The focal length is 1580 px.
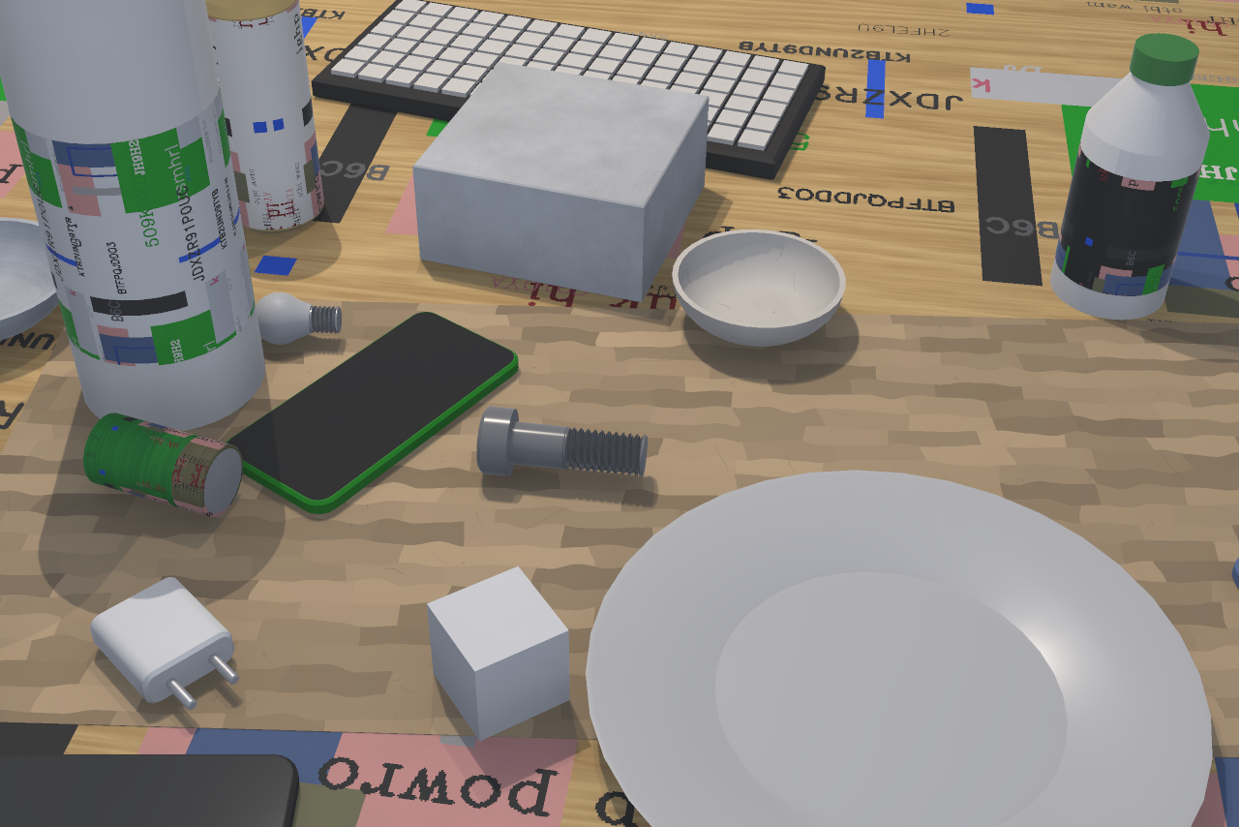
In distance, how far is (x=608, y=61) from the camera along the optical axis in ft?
3.318

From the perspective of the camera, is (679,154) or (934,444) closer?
(934,444)

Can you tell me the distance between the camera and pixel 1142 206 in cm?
78.5

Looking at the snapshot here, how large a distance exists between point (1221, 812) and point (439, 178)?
18.90 inches

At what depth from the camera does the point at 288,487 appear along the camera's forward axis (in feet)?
2.321

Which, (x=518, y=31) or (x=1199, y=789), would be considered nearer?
(x=1199, y=789)

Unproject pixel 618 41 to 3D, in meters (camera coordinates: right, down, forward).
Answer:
(-0.001, -0.243, 1.034)

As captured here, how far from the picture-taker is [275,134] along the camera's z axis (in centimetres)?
84.1

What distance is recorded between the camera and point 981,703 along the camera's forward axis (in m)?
0.621

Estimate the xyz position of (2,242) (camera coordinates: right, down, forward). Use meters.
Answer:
(-0.327, -0.091, 0.840)

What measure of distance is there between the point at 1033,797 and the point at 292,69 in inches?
20.35

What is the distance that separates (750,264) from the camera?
0.843 m

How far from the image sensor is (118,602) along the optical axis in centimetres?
66.3

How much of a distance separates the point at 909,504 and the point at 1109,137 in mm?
223

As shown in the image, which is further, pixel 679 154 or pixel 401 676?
pixel 679 154

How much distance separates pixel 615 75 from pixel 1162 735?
22.30 inches

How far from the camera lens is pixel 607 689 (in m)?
0.608
